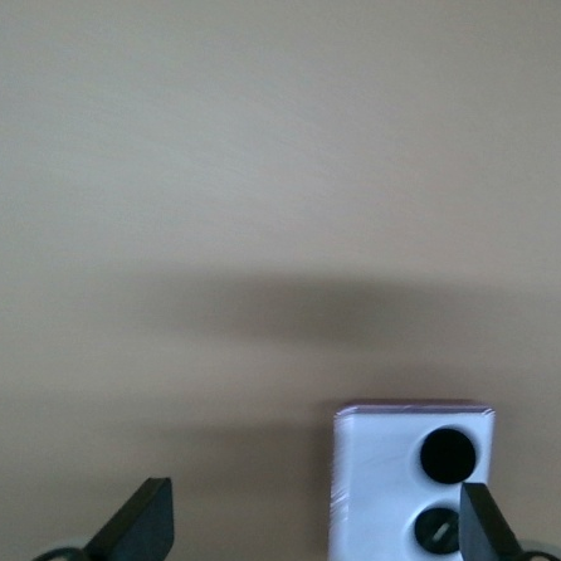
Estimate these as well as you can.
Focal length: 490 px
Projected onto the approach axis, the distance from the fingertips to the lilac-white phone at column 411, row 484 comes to 6.2 centimeters.
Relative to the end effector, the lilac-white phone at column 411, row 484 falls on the right.
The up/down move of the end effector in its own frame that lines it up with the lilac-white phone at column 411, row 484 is 2.6 centimeters down.
